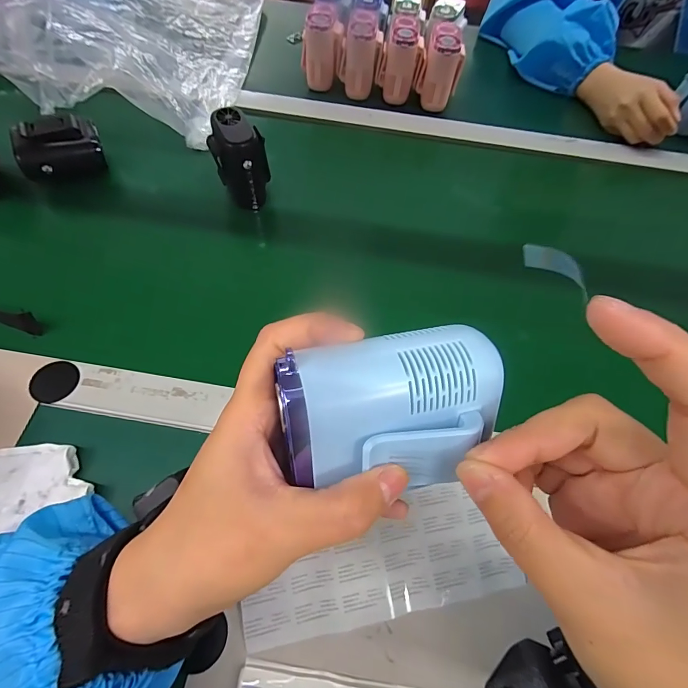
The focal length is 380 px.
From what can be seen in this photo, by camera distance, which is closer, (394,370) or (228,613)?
(394,370)

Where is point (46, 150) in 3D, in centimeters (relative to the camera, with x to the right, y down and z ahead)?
(-33.4, -21.7, 43.0)

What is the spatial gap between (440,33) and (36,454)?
65.1cm

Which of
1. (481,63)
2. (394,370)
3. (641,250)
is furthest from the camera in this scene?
(641,250)

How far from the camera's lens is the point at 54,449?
0.967 feet

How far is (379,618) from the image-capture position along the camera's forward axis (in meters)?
0.256

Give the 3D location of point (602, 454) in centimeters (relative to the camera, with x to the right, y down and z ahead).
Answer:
(8.0, 3.4, 11.9)

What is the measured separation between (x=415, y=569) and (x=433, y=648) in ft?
0.149

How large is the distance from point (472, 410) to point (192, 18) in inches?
30.46

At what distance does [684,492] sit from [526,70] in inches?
28.78

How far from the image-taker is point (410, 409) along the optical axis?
0.430ft

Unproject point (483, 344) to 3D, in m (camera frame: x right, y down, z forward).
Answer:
(0.051, 0.000, 0.141)

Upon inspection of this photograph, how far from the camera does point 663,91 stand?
0.514 m

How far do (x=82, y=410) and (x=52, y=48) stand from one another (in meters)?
0.439

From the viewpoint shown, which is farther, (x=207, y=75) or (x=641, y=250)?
(x=641, y=250)

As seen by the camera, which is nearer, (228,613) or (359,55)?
(228,613)

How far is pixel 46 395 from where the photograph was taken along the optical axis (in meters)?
0.322

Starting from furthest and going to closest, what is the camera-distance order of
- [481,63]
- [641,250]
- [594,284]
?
[594,284], [641,250], [481,63]

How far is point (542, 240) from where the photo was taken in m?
1.026

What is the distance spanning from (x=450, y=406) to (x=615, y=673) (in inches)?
3.25

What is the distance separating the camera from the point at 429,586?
263mm

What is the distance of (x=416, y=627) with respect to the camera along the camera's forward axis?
0.841ft

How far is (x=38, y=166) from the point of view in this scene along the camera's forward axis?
1.414ft
